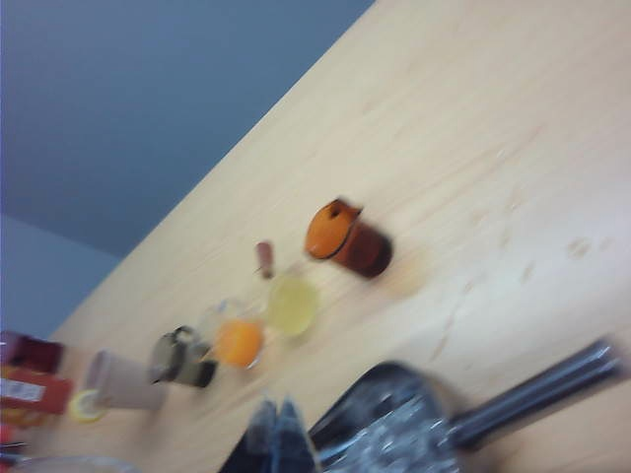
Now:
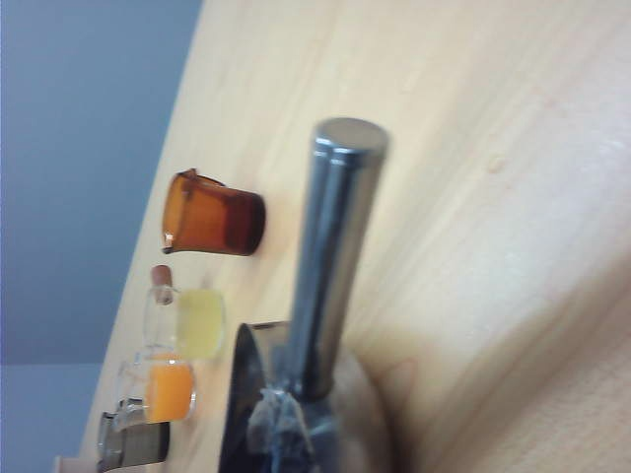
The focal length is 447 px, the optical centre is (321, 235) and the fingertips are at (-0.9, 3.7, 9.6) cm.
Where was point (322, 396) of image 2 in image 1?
[471, 450]
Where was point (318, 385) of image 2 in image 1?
[475, 445]
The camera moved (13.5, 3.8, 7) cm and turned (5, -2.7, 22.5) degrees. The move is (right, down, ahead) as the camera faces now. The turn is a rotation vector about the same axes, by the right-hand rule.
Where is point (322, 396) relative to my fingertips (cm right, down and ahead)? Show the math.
Same point in image 1: (471, 450)
Lens distortion: small
Corrected for the turn = (471, 450) rotated by (-5, 2.7, -22.5) degrees = (585, 420)
Disparity in x = 585 - 322 = 263 px
Pixels from centre = 585 - 321 = 264 px
Depth = (focal length * move right - pixels from centre * move ahead) / disparity = (447 * 13.5 - 264 * 7) / 263 = (6034.5 - 1848) / 263 = 4186.5 / 263 = 15.9 cm
Right of the camera = (x - centre x) * depth / focal length = (322 - 321) * 15.9 / 447 = 0.0 cm
Down from the camera = (y - centre y) * depth / focal length = (396 - 235) * 15.9 / 447 = 5.7 cm
From the fingertips = (right, down, depth) - fingertips = (0.0, 5.7, 15.9) - (-0.9, 3.7, 9.6) = (0.9, 2.0, 6.3) cm
Is that point where the fingertips would close? no
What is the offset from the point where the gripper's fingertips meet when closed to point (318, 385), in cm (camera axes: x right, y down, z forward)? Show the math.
Same point in image 1: (475, 445)
Lens distortion: small
Corrected for the turn = (475, 445) rotated by (-5, 2.7, -22.5) degrees = (587, 413)
Disparity in x = 587 - 318 = 269 px
Pixels from centre = 587 - 321 = 266 px
Depth = (focal length * move right - pixels from centre * move ahead) / disparity = (447 * 13.5 - 266 * 7) / 269 = (6034.5 - 1862) / 269 = 4172.5 / 269 = 15.5 cm
Right of the camera = (x - centre x) * depth / focal length = (318 - 321) * 15.5 / 447 = -0.1 cm
Down from the camera = (y - centre y) * depth / focal length = (385 - 235) * 15.5 / 447 = 5.2 cm
From the fingertips = (right, down, depth) - fingertips = (-0.1, 5.2, 15.5) - (-0.9, 3.7, 9.6) = (0.8, 1.5, 5.9) cm
Is that point where the fingertips would close? no
